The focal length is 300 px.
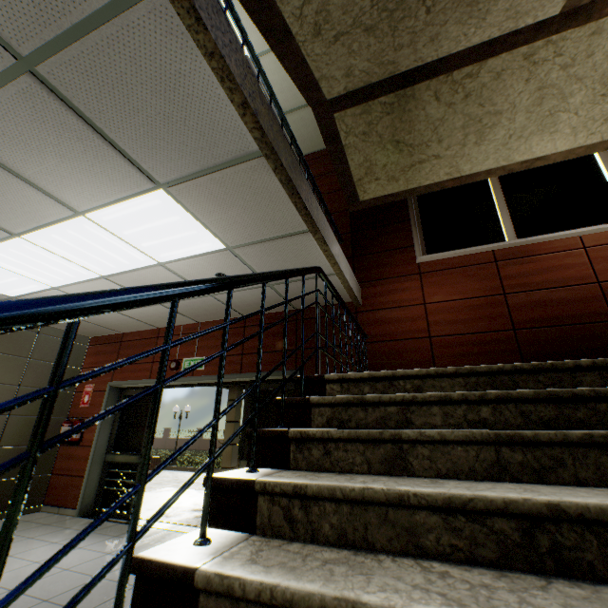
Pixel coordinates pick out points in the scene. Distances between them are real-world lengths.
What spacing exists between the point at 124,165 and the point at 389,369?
3.77m

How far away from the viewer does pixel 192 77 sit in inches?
69.8

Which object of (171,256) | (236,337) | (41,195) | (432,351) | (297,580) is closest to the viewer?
(297,580)

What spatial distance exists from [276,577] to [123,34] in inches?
94.8

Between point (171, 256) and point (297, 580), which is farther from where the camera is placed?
point (171, 256)

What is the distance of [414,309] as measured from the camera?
4.43 meters

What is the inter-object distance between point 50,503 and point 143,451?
709cm

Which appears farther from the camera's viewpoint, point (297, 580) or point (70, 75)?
point (70, 75)

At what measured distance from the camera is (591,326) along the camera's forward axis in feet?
11.8

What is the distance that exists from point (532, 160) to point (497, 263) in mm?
1661

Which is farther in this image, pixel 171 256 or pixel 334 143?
pixel 334 143

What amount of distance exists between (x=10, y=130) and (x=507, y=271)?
5289 mm

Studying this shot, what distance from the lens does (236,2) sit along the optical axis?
4.16m

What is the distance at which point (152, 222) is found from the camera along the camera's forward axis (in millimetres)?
3021

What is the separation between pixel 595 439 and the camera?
1.04m

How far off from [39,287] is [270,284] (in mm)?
3373

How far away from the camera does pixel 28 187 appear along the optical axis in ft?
8.52

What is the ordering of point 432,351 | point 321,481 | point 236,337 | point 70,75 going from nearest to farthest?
point 321,481 < point 70,75 < point 432,351 < point 236,337

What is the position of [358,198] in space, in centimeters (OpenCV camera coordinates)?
(93, -180, 517)

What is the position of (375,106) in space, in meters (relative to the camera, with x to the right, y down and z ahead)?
(0.88, -2.41, 3.72)

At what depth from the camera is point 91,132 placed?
2107 millimetres

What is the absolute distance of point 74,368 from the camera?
643cm

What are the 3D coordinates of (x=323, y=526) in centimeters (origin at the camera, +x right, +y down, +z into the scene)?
(6, 74, 101)
